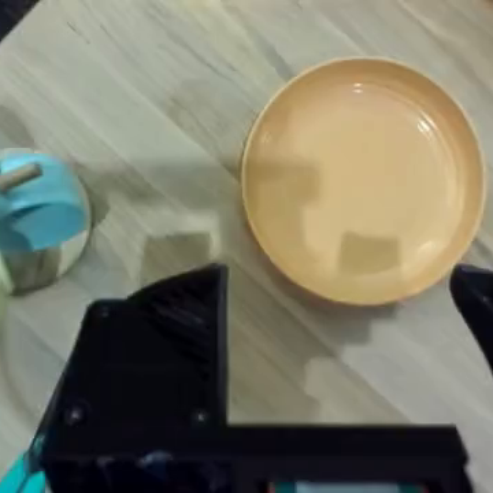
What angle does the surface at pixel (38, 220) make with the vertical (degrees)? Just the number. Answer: 42
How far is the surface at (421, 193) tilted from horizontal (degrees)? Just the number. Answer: 1
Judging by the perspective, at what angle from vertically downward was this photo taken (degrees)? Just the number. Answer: 5
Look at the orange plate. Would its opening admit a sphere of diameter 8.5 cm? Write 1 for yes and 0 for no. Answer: 1
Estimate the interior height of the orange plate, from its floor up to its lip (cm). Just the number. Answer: 1.8
